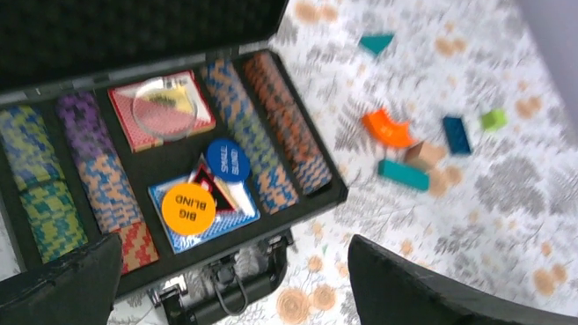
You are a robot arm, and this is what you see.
how far to the handle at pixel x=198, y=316 from the fingertips
24.0 centimeters
Quick one: lateral offset from the jaws to the case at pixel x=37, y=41?
left 17.5 centimeters
From the tips of the fingers, how far forward along the approach axis is the case?
23.3 centimeters
